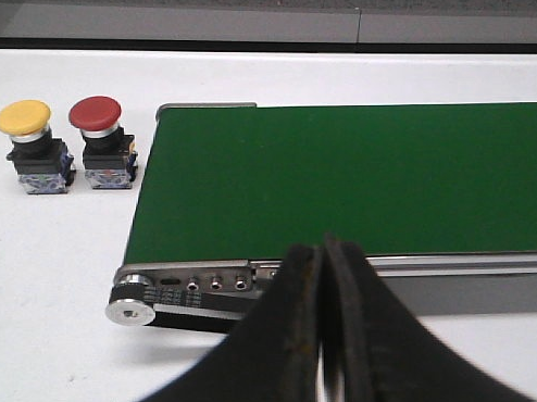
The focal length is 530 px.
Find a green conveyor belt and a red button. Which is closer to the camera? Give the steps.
Green conveyor belt: pixel (245, 183), depth: about 37.3 cm
Red button: pixel (95, 114), depth: about 41.4 cm
Comparison: 37.3 < 41.4
Closer: green conveyor belt
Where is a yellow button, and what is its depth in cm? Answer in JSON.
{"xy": [22, 117], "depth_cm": 40.7}
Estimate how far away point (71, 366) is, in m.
0.34
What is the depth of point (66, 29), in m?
0.60
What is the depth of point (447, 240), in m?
0.34
